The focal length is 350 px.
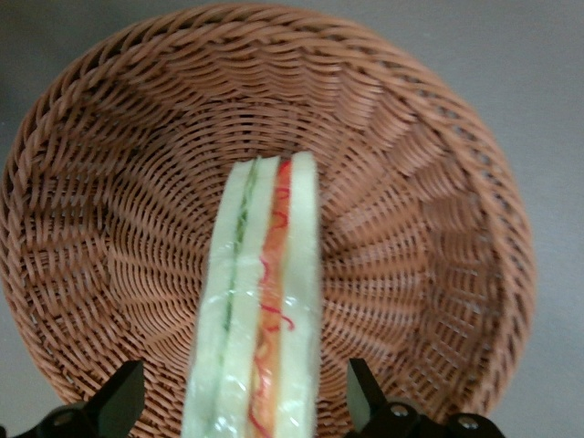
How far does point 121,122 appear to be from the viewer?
7.55 inches

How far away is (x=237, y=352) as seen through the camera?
144 millimetres

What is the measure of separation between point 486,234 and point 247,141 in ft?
0.445

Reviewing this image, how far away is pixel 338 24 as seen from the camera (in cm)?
14.8

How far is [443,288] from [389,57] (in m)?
0.133

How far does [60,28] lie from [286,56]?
0.502 ft

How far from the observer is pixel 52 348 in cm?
21.8

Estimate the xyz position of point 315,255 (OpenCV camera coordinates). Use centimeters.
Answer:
(0.9, 1.5, 16.3)

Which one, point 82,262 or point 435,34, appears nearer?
point 435,34

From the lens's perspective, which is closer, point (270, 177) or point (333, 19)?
point (333, 19)

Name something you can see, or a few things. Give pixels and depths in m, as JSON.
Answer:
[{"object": "sandwich", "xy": [261, 301], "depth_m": 0.149}, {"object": "basket", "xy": [109, 182], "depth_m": 0.218}]

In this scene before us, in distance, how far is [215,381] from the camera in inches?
5.64

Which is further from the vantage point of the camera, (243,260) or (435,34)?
(435,34)

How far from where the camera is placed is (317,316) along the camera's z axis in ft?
0.517

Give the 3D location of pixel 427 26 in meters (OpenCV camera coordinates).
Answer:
(0.073, -0.108, 0.192)

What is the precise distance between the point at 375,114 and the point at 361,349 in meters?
0.152

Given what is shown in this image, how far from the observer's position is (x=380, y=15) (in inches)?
7.61

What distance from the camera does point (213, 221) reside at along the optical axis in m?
0.222
